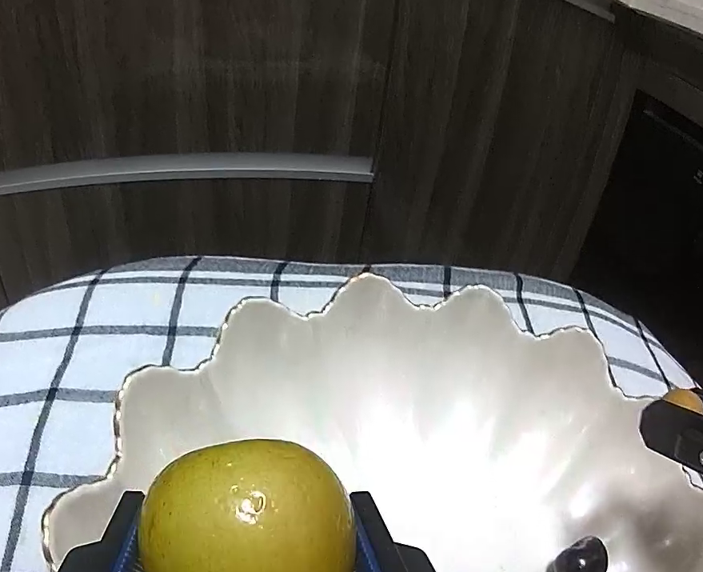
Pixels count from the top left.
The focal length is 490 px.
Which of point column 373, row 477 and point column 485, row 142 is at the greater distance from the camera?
Point column 485, row 142
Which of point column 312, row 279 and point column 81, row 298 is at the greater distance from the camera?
Point column 312, row 279
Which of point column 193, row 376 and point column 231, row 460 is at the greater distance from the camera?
Point column 193, row 376
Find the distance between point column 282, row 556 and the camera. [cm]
About 7.6 centimeters
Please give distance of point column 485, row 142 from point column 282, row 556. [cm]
About 72.6 centimeters
